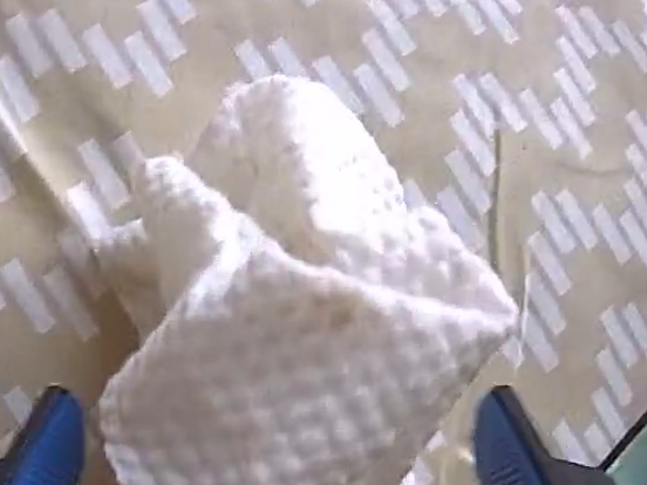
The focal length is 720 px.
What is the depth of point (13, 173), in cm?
14.6
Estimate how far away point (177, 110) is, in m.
0.155
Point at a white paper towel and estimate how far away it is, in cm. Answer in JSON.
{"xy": [314, 319], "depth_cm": 9.2}
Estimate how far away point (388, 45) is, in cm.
16.7
